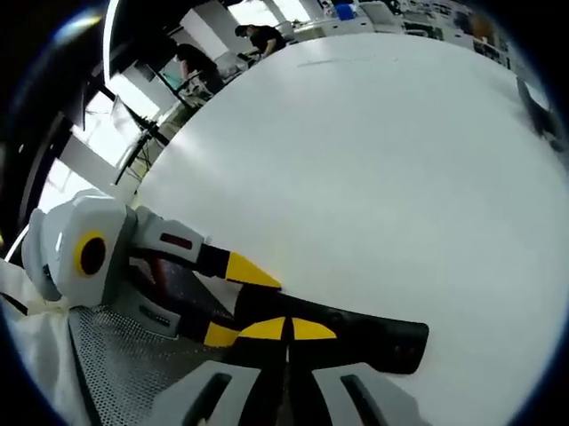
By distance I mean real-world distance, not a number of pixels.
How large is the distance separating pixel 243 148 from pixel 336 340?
0.972ft

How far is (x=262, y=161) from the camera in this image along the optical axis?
24.5 centimetres

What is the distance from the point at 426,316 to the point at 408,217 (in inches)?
3.18

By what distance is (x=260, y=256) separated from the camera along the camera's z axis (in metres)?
0.179

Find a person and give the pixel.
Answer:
[258, 35]

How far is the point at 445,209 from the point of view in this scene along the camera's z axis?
0.385 feet

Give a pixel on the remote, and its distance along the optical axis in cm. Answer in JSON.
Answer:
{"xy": [373, 337], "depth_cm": 9.6}

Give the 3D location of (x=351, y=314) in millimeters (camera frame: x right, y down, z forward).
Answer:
(44, 59, 112)

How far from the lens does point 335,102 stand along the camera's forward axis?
24.1cm

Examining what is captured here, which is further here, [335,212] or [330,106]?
[330,106]

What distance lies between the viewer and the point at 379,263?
130mm

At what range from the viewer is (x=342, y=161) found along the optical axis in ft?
0.609

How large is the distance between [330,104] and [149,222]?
0.289m

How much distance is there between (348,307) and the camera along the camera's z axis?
12.6cm

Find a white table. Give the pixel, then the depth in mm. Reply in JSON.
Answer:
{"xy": [373, 177], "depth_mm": 161}

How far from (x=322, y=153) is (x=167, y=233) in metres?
0.181

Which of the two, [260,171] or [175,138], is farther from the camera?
[175,138]

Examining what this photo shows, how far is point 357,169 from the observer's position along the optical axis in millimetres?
173

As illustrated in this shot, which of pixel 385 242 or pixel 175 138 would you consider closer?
pixel 385 242

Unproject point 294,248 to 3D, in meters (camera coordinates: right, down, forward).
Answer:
(0.008, 0.019, 0.167)
